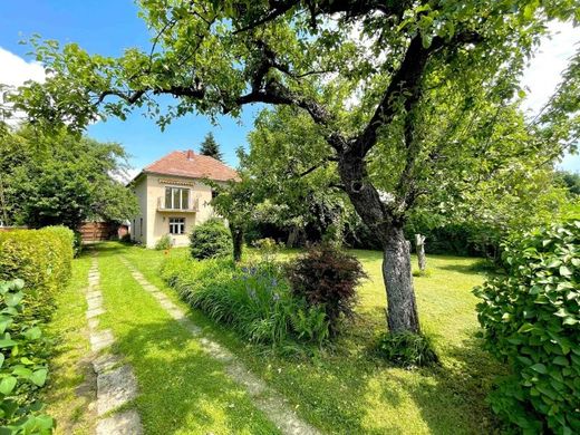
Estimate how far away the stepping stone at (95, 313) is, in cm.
574.6
